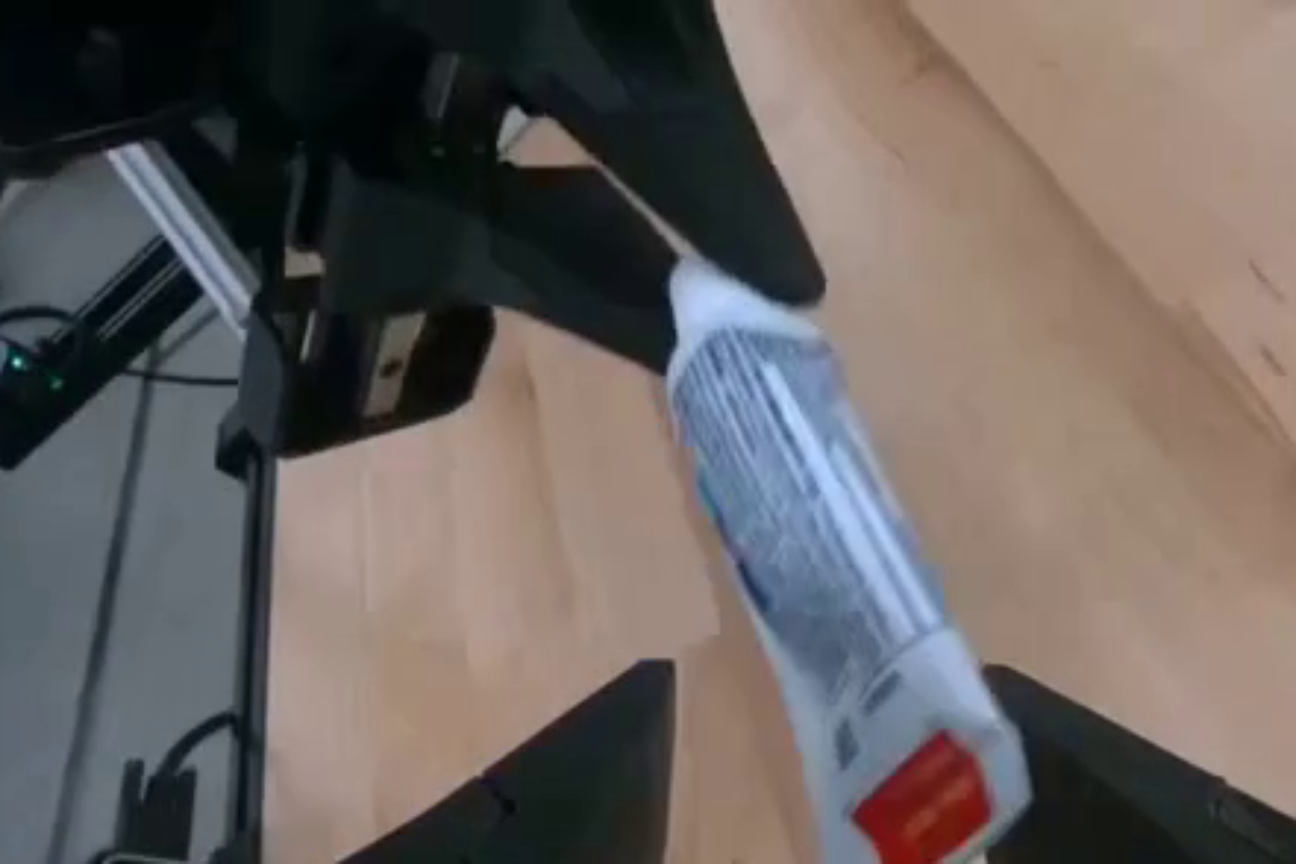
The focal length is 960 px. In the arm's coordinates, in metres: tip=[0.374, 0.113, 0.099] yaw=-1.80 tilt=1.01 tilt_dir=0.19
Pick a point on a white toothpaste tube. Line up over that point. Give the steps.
White toothpaste tube: at (909, 744)
Going straight down, the gripper lands at: (840, 699)
Error right in the image ≈ 0.011 m
Error up in the image ≈ -0.010 m
Image right, in the arm's axes = (cos(yaw), sin(yaw)) = (cos(-1.80), sin(-1.80)) = (-0.227, -0.974)
Image up, in the arm's axes = (-sin(yaw), cos(yaw)) = (0.974, -0.227)
Move = error right * image right + error up * image up = 0.011 * (-0.227, -0.974) + (-0.010) * (0.974, -0.227) = (-0.012, -0.008) m
Goal = tip + move = (0.374, 0.113) + (-0.012, -0.008) = (0.362, 0.105) m
Distance to move = sqrt((-0.012)^2 + (-0.008)^2) = 0.014 m
Lined up before moving (within 0.02 m)? 0.014 < 0.02, so yes
